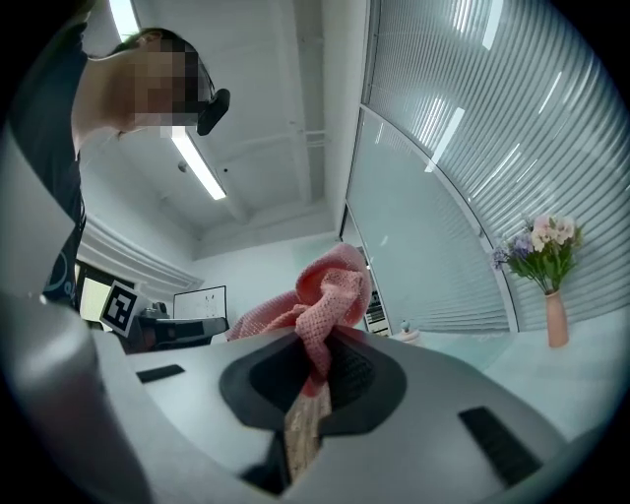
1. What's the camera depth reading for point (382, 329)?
227 cm
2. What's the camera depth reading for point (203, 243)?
287 cm
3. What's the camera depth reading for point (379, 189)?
104 cm
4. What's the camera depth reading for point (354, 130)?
108 cm
